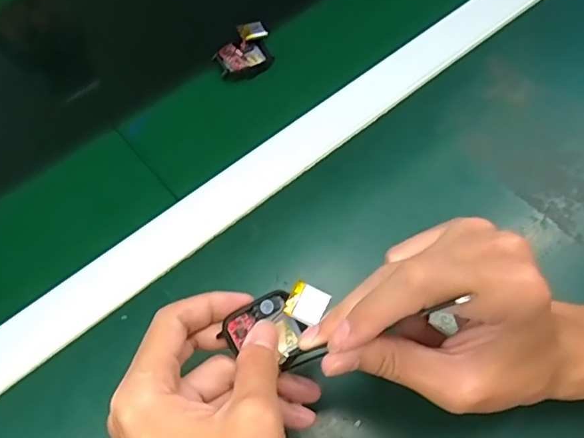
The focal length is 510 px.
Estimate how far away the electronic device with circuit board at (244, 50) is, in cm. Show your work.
Endpoints: (212, 57), (273, 57)
Real size ≈ 5.3 cm
Size in pixels = 273 − 212 = 61 px
Depth = focal length × real size / size in pixels = 510 × 5.3 / 61 = 44.3 cm
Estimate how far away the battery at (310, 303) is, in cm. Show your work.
Endpoints: (289, 295), (324, 313)
Real size ≈ 2.1 cm
Size in pixels = √((324 − 289)² + (313 − 295)²) = 39 px
Depth = focal length × real size / size in pixels = 510 × 2.1 / 39 = 27.5 cm
